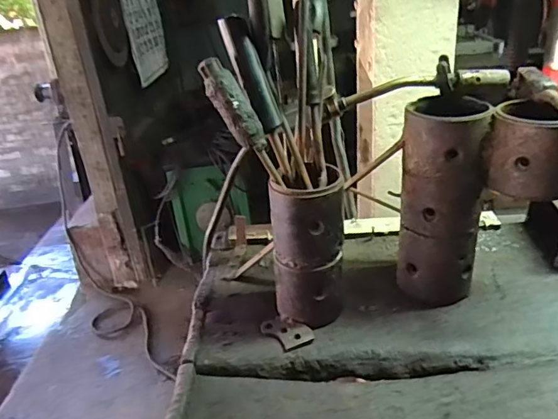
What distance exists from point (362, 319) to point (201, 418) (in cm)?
21.6

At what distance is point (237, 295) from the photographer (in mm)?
631

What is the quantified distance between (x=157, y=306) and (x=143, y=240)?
13.54 inches

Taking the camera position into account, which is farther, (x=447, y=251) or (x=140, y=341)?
(x=140, y=341)

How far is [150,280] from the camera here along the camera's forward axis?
7.433 ft

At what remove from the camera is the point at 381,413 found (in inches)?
18.65

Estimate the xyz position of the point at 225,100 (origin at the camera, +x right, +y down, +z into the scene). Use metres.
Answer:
(-0.053, -0.107, 0.487)

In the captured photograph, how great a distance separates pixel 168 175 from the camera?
2.064 m

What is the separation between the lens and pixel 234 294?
631mm

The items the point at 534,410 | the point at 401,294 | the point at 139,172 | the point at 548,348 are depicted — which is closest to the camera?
the point at 534,410

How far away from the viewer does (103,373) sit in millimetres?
1795

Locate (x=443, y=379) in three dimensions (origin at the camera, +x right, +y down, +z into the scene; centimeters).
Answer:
(16.9, 17.4, 50.3)

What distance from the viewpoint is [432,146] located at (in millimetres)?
506

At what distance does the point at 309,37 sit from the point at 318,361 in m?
0.350

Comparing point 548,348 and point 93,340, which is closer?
point 548,348

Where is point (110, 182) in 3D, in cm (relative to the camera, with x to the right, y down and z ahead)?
(-68.9, -11.2, 201.2)

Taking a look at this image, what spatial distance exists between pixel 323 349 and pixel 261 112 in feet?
0.883

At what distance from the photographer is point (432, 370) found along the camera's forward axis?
52.8 centimetres

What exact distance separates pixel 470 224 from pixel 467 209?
0.020 meters

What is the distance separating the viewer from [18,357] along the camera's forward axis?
2.380 m

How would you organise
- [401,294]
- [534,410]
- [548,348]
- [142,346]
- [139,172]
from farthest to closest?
[139,172] > [142,346] > [401,294] > [548,348] > [534,410]

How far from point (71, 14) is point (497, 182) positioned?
1.629 meters
